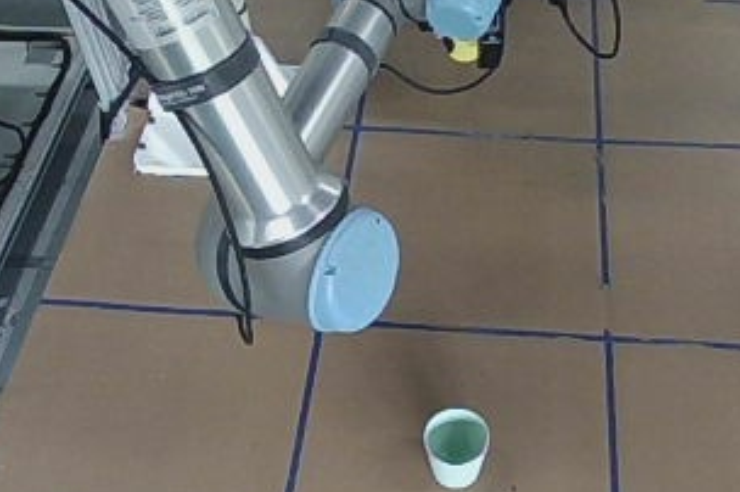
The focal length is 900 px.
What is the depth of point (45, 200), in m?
2.521
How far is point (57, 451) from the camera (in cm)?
113.4
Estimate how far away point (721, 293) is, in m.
1.287
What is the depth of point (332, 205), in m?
0.798
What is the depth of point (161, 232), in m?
1.348
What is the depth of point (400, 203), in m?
1.385
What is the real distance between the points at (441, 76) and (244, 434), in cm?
75.6
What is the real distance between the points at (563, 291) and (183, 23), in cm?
73.2
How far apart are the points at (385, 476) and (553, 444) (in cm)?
21.7
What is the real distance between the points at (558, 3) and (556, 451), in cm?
56.7
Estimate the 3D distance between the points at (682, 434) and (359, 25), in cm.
63.7
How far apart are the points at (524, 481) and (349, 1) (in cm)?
60.6
